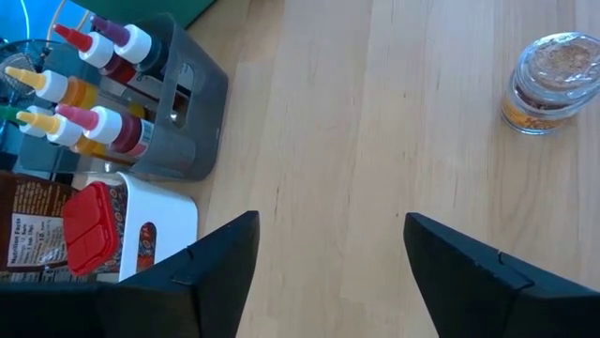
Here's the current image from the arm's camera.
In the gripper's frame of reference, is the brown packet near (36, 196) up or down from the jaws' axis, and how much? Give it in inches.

Move the gripper 1.9 in down.

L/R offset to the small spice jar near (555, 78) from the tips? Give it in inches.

Approximately 4.7 in to the right.

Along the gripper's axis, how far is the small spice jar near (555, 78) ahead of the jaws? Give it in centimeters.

6.4 cm along the approach axis.

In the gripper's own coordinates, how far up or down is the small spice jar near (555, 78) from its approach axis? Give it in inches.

It's 1.9 in up in the gripper's frame.

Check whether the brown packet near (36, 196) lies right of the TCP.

no

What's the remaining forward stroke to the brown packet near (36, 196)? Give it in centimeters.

13.1 cm more.

